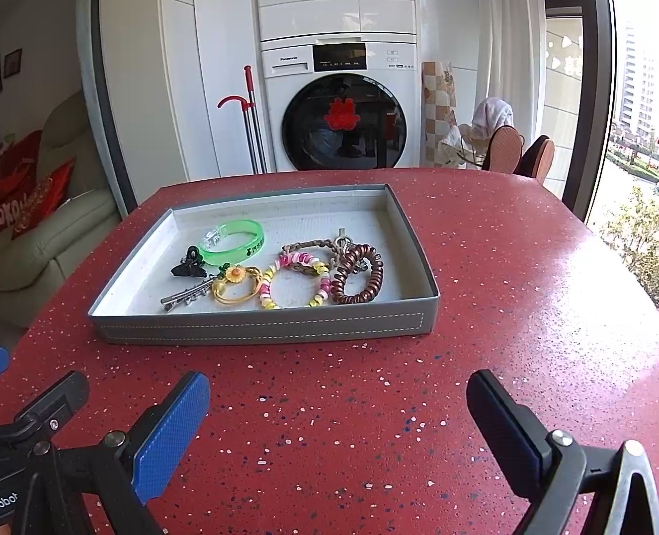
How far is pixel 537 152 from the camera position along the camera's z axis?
0.696m

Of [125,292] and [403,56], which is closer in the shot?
[125,292]

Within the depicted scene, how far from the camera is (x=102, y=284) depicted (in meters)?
0.307

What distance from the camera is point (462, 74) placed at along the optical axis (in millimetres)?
1041

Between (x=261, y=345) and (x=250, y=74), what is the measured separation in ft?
3.082

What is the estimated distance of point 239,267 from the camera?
27.8cm

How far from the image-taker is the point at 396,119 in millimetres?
1085

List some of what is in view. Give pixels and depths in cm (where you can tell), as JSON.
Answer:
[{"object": "green bangle", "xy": [236, 241]}, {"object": "braided bracelet", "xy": [314, 243]}, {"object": "yellow flower hair tie", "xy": [236, 285]}, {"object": "grey tray", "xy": [266, 330], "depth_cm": 20.6}, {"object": "brown coil tie", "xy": [358, 275]}, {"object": "red table", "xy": [520, 295], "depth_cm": 23.8}]

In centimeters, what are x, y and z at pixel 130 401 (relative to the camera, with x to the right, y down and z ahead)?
(-15.0, 9.7, 17.7)

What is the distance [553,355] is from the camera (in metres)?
0.181

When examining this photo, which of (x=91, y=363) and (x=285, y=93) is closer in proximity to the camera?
(x=91, y=363)

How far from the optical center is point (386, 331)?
0.210 m

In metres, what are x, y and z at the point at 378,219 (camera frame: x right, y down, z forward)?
(0.058, -0.056, 0.353)

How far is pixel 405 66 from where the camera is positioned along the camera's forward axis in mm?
953

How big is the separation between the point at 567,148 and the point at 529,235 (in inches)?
49.67

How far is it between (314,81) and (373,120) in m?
0.277

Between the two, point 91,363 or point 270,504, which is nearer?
point 270,504

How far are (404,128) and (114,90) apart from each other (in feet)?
3.646
